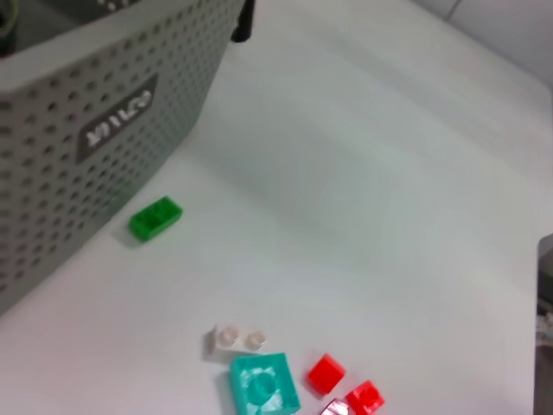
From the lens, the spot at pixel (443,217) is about 473 mm away.
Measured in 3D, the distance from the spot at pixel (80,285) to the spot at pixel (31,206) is 91 mm.
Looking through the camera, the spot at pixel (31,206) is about 211 mm away.
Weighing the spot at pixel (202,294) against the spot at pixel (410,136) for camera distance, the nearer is the spot at pixel (202,294).
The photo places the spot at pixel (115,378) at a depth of 264 mm.
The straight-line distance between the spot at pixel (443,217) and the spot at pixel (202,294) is 254 mm.
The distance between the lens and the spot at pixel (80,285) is 290 mm.
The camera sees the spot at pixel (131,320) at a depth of 288 mm.
